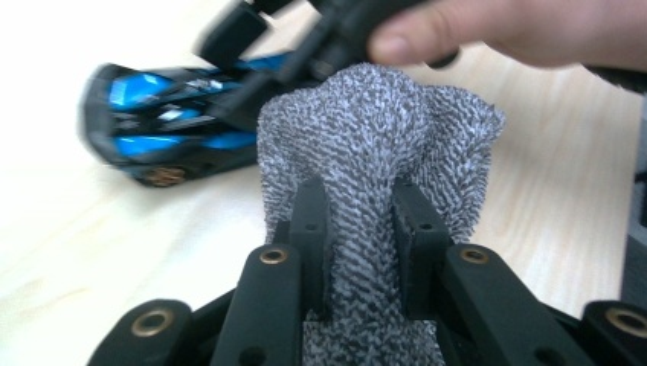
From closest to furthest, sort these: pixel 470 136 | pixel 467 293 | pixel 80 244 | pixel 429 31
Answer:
1. pixel 467 293
2. pixel 470 136
3. pixel 429 31
4. pixel 80 244

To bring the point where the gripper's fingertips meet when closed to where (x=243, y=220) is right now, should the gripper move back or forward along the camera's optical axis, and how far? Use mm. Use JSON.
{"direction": "forward", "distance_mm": 69}

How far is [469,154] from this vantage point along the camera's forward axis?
10.6 centimetres

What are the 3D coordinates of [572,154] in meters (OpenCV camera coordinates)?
(0.181, -0.021, 0.239)

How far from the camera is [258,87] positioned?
155mm

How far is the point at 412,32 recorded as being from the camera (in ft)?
0.43

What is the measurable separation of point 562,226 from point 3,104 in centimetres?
35.2

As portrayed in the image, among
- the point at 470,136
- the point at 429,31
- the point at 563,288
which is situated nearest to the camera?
the point at 470,136

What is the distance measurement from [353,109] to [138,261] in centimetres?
13.9

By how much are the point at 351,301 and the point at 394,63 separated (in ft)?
0.33

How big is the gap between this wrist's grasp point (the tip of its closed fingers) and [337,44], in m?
0.07

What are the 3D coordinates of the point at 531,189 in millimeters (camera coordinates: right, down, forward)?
(138, 4, 218)

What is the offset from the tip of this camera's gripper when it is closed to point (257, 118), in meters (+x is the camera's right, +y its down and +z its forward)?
(-0.043, -0.040, 0.051)

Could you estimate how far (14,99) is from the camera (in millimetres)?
201

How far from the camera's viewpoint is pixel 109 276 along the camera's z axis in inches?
6.30

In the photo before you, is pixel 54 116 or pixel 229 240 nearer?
pixel 229 240

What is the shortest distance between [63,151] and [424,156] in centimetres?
20.1

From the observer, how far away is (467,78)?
26.4 centimetres

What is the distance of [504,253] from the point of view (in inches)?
7.58

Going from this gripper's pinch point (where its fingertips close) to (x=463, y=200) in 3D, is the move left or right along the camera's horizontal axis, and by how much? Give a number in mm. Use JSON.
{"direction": "right", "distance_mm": 33}

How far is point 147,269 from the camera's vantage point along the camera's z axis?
0.538ft

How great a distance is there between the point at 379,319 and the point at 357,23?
0.11 meters

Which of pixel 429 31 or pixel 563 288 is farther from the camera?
pixel 563 288

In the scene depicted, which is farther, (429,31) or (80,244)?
(80,244)

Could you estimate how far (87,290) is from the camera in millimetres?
156

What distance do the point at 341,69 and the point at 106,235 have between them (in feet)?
0.47

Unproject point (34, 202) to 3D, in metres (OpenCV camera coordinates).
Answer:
(-0.152, 0.010, 0.173)
